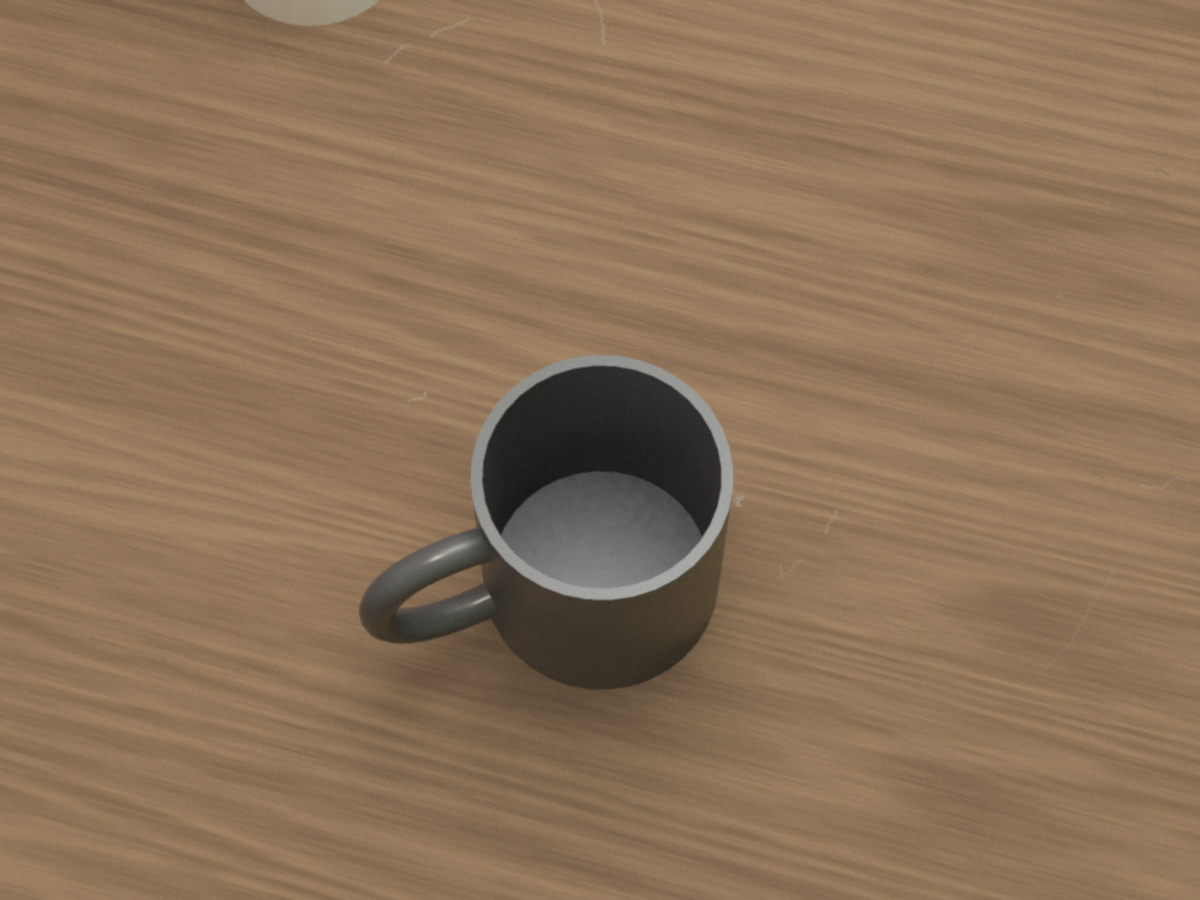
Range to the mug @ (582, 516)? A rough figure will do. Reply in plain English. It's roughly 28 in from the lens.
Depth estimate for the spot at pixel (647, 283), please. A rough figure will do. Reply in plain English. Depth: 30 in.
Which has the lower depth value, the spot at pixel (530, 303) or the spot at pixel (388, 579)? Reply in plain English. The spot at pixel (388, 579), I think.
